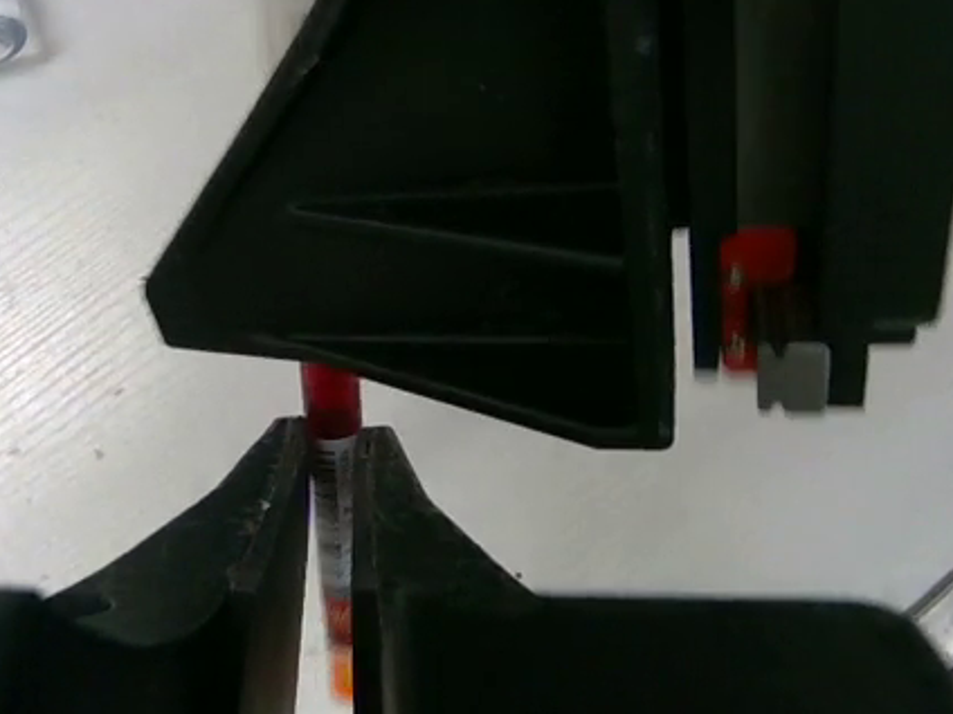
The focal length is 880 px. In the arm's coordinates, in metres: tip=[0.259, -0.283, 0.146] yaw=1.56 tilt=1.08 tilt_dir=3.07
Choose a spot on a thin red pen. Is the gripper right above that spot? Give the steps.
Thin red pen: at (329, 403)
Where the gripper would land: (329, 441)
Error right in the picture ≈ -0.001 m
Error up in the picture ≈ 0.006 m
Picture right, in the arm's axes = (cos(yaw), sin(yaw)) = (cos(1.56), sin(1.56)) = (0.011, 1.000)
Picture up, in the arm's axes = (-sin(yaw), cos(yaw)) = (-1.000, 0.011)
Move = error right × picture right + error up × picture up = -0.001 × (0.011, 1.000) + 0.006 × (-1.000, 0.011) = (-0.006, -0.001) m
New position = tip + move = (0.259, -0.283) + (-0.006, -0.001) = (0.253, -0.284) m
Distance to move = √((-0.006)² + (-0.001)²) = 0.006 m
Lined up (within 0.02 m)? 0.006 < 0.02, so yes
